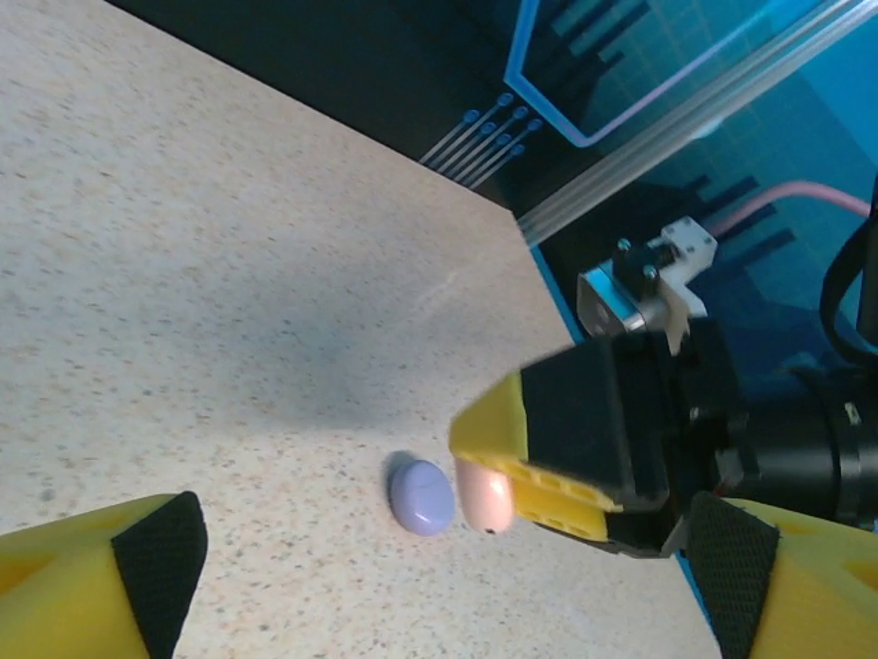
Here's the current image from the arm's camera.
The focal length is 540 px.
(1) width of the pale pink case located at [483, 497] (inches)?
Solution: 0.8 inches
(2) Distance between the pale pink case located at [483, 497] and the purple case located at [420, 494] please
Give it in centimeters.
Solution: 14.7 centimeters
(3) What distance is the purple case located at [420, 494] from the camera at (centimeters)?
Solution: 34.2 centimeters
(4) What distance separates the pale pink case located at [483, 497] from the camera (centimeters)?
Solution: 20.4 centimeters
